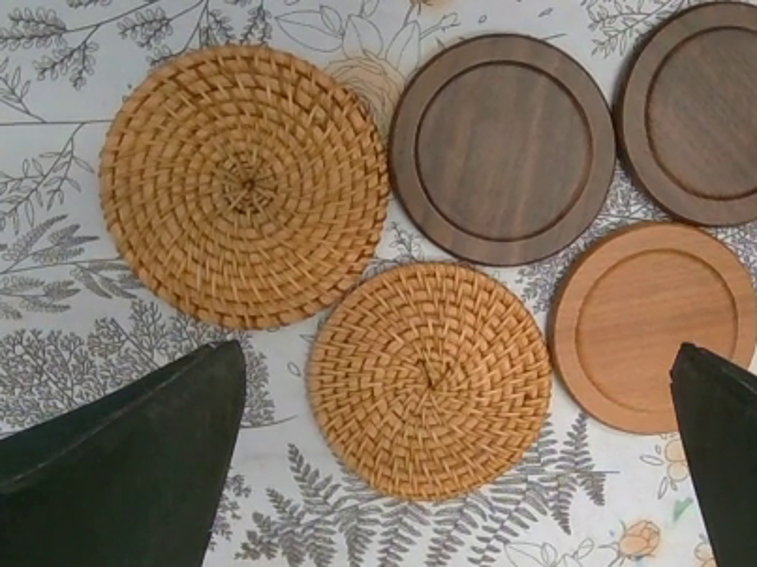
Operator: If the photo were mistakenly rotated 180 degrees and then flipped top-to-bottom, which side of centre would the dark brown coaster located at (504, 134) be on, left or right?
Robot: Left.
Operator: If one arm comes in from the left edge of the photo and another from the right, which arm is nearer to the dark brown coaster located at (504, 134), right or left?
Robot: Right.
